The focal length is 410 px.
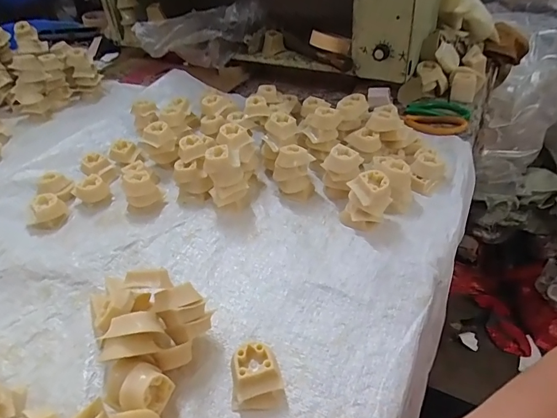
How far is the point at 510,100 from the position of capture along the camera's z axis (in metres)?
1.16

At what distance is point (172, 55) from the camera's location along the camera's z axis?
0.93m

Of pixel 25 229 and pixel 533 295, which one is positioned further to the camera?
pixel 533 295

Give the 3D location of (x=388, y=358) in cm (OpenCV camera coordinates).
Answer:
(9.7, 13.2, 36.5)

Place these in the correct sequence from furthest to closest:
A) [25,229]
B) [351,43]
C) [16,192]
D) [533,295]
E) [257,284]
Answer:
1. [533,295]
2. [351,43]
3. [16,192]
4. [25,229]
5. [257,284]

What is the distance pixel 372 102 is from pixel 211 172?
34.9 cm

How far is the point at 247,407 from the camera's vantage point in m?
0.34

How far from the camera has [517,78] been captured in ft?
3.64

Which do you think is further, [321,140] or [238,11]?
[238,11]

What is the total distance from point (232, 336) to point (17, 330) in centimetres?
21.7

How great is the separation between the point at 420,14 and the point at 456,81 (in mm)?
137

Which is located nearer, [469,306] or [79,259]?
[79,259]

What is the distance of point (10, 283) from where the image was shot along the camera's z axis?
456 mm

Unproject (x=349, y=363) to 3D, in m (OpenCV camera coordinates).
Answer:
(0.062, 0.136, 0.365)

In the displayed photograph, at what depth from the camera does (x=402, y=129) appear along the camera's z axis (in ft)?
1.92

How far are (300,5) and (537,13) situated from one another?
0.87m

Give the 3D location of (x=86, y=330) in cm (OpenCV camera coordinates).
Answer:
(-18.9, 11.9, 40.8)

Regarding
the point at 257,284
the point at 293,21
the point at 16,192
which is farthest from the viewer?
the point at 293,21

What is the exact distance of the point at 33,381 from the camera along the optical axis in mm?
369

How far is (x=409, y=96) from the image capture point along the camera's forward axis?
2.431ft

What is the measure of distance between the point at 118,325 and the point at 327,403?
182 millimetres

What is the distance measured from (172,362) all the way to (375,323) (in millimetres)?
188

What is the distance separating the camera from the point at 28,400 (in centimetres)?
35.4
